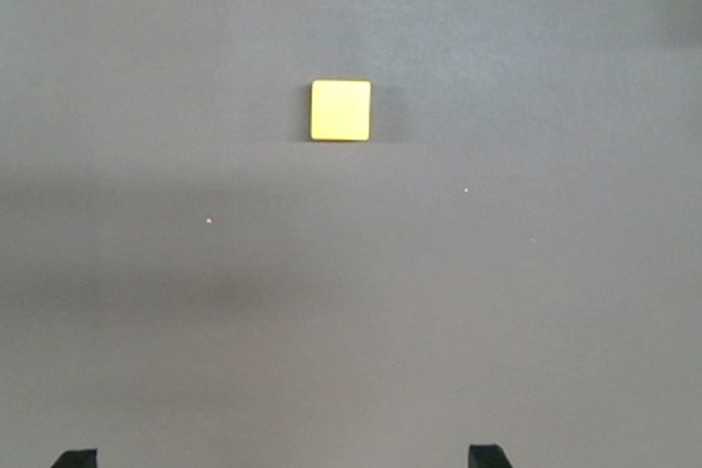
L/R of the yellow block w.r.t. gripper:
Right
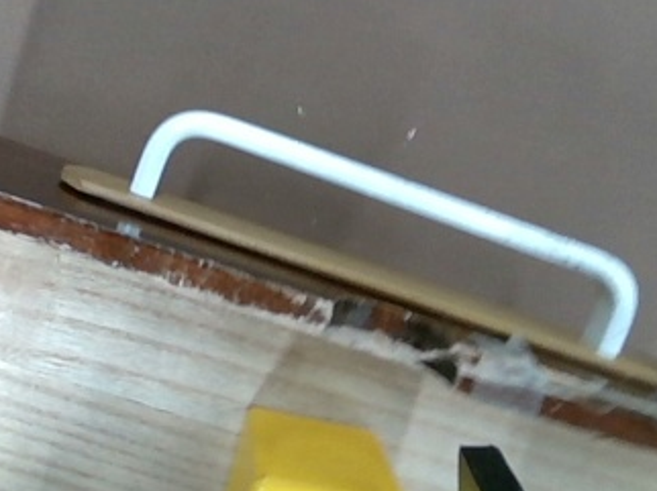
L/R of the white handle w.r.t. gripper:
Right
